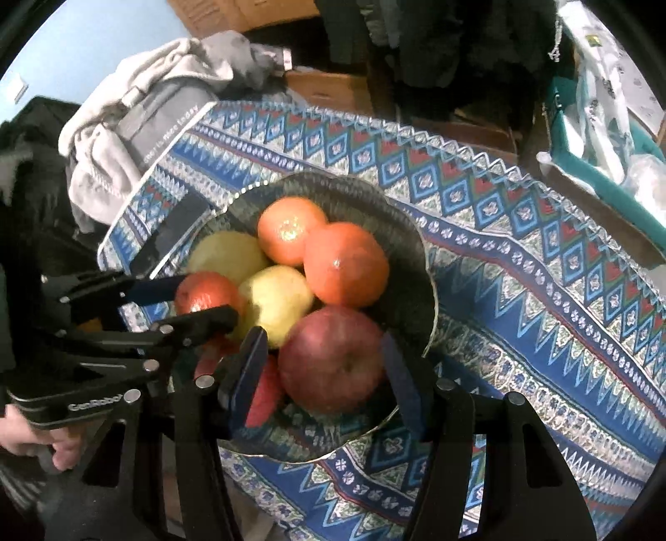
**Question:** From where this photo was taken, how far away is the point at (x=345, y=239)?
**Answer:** 17.6 centimetres

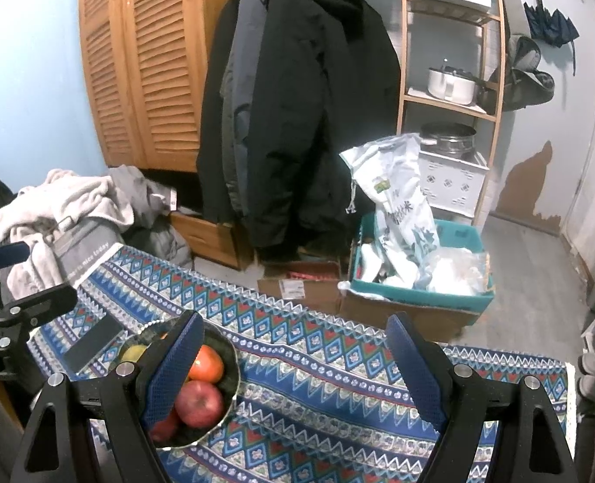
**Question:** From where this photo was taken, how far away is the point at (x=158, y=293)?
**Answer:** 52.5 centimetres

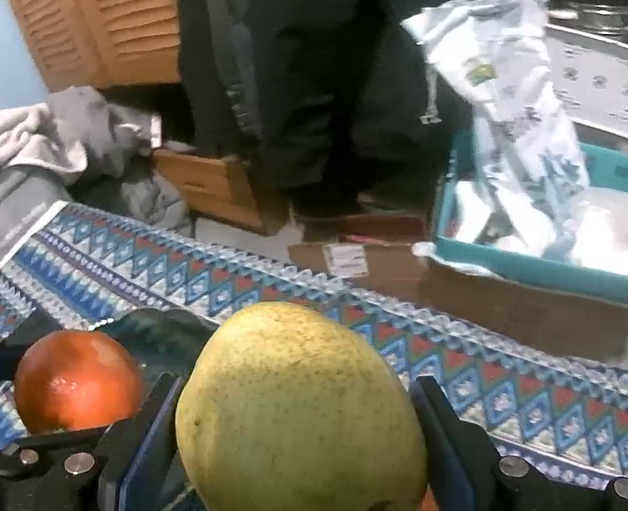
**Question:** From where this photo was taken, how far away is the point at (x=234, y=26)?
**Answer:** 54.2 centimetres

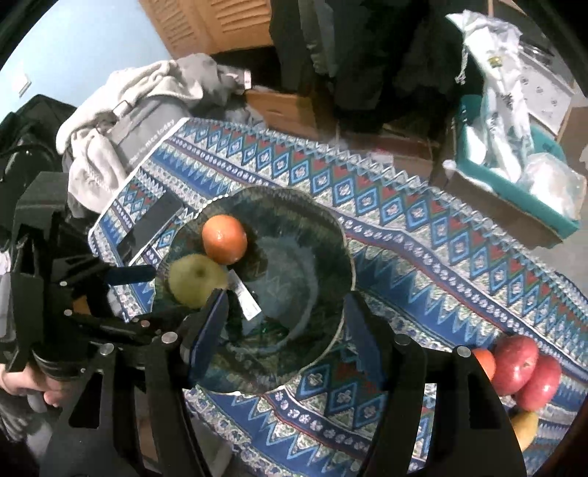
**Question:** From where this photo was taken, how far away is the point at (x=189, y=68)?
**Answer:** 55.2 centimetres

